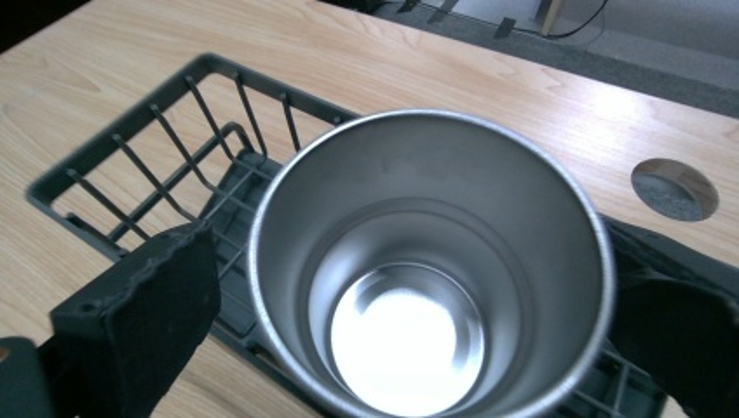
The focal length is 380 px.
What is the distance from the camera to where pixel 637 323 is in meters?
0.07

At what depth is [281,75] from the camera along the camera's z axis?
318 millimetres

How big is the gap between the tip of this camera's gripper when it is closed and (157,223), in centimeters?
19.5

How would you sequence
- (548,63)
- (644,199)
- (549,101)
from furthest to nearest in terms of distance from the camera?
(548,63) → (549,101) → (644,199)

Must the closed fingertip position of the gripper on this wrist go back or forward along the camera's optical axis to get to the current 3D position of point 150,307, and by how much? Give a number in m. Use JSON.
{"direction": "back", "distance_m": 0.049}

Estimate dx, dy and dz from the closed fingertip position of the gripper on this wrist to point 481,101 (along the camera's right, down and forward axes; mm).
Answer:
(78, -88, 178)

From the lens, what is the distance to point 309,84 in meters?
0.31

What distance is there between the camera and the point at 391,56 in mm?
325

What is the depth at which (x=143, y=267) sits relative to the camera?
0.07 m

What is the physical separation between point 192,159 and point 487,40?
56.25 inches

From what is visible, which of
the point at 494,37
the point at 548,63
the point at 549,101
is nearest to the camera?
the point at 549,101

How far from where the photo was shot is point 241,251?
0.19 meters

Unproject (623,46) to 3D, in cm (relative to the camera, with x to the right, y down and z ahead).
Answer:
(89.0, -56.9, 131.5)

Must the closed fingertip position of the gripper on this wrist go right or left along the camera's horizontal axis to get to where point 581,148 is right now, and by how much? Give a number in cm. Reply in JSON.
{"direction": "right", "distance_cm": 13.9}

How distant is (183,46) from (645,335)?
0.39 m

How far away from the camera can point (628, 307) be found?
7.2 cm

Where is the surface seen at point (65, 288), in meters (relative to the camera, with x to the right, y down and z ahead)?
(-0.179, 0.047, 0.222)

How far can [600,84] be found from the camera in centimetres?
29.5

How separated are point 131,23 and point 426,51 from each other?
290mm

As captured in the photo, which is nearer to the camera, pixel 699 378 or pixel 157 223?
pixel 699 378

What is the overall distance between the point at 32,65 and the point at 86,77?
61 mm

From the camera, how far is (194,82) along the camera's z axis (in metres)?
0.17

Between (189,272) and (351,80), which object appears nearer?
(189,272)

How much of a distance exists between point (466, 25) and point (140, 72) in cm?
137.8

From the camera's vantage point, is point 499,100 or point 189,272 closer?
point 189,272

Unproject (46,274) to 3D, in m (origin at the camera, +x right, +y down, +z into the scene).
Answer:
(-0.195, 0.040, 0.227)

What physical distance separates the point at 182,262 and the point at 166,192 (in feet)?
0.40
